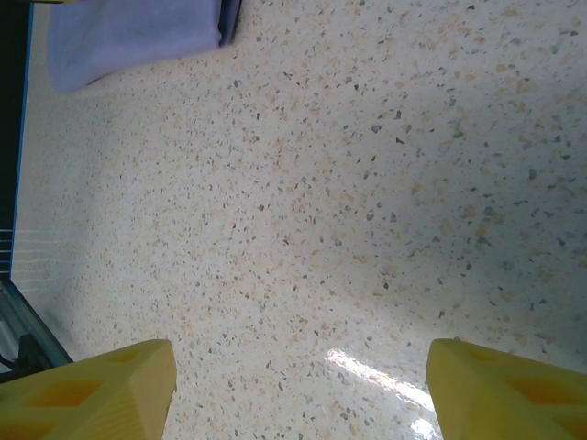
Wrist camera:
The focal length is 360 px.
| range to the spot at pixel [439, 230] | 4.8 inches |
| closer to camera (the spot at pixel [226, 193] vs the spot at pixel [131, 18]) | the spot at pixel [226, 193] |
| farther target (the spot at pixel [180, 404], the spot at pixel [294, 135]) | the spot at pixel [180, 404] |
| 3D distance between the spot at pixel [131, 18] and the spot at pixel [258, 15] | 5.0 inches |
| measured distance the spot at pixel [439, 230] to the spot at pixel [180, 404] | 7.7 inches |
